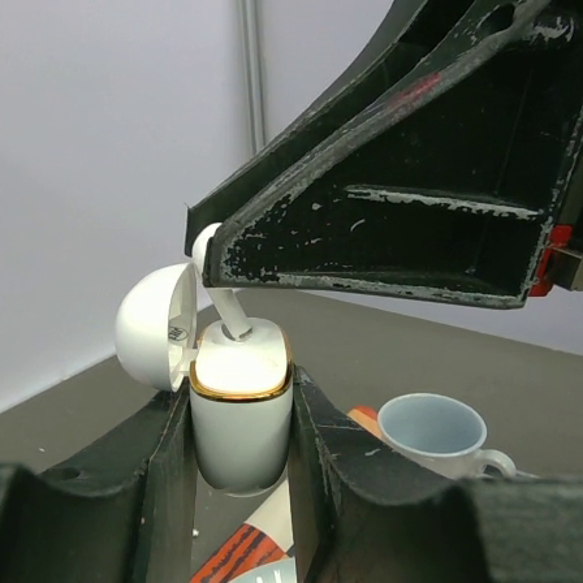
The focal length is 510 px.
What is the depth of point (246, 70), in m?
0.92
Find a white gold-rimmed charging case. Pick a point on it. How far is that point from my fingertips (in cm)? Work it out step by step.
Where the fingertips would meet: pixel (242, 378), depth ≈ 14.9 cm
White gold-rimmed charging case: pixel (240, 378), depth ≈ 10.6 cm
Forward = object depth − fingertip depth = 10.6 − 14.9 = -4.3 cm
Right of the fingertips ≈ -0.1 cm
Down from the fingertips ≈ -0.6 cm
Distance = √(forward² + right² + down²) = √((-4.3)² + (-0.1)² + (-0.6)²) = 4.3 cm
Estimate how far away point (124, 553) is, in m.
0.06
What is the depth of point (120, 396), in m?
0.69
